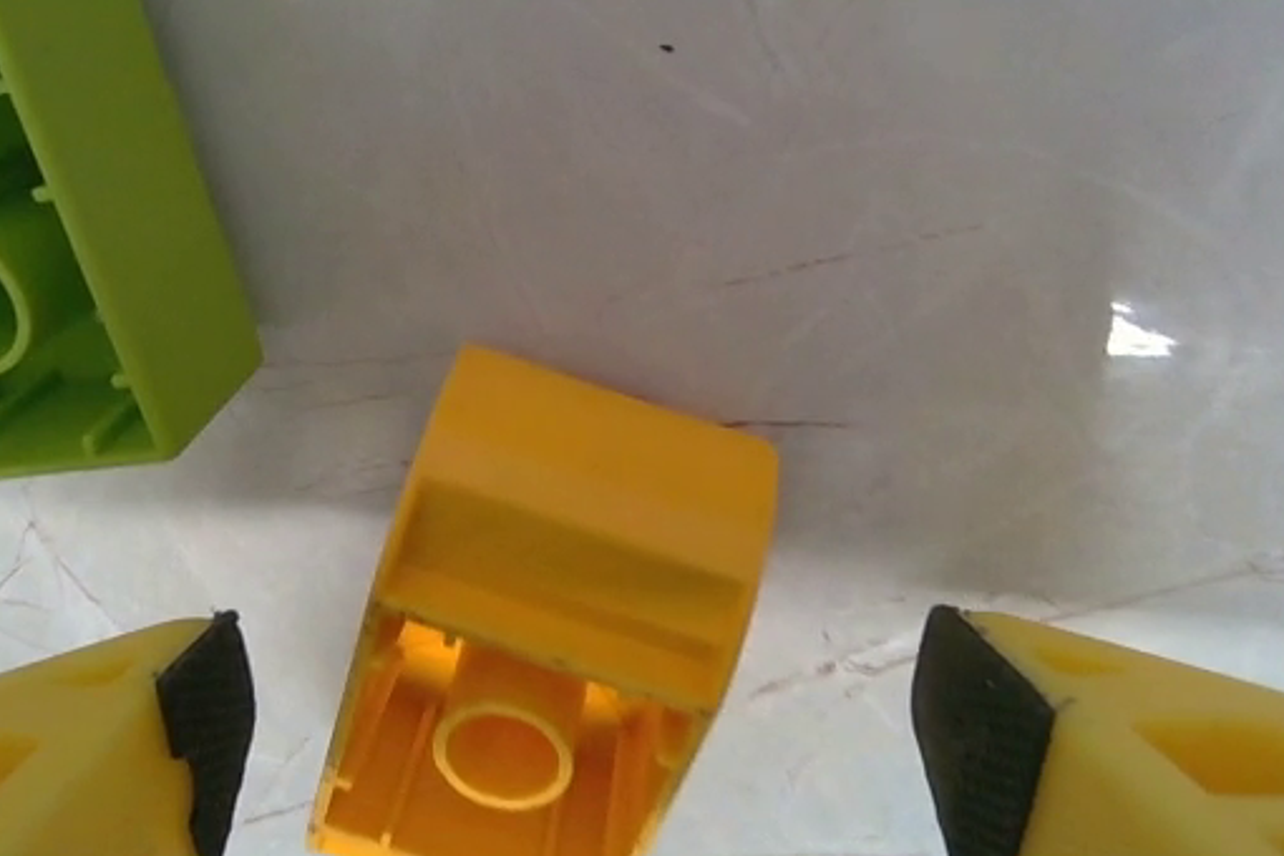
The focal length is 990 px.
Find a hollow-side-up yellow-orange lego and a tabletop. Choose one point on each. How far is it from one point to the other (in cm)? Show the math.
Hollow-side-up yellow-orange lego: at (582, 555), depth ≈ 8.4 cm
Tabletop: at (930, 64), depth ≈ 8.3 cm
Gap across the image ≈ 5.1 cm
Depth gap = 8.4 - 8.3 = 0.1 cm
Distance = √(gap across the image² + depth gap²) = √(5.1² + 0.1²) = 5.1 cm
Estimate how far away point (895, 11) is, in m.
0.082
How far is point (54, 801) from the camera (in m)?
0.061
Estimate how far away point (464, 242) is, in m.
0.096
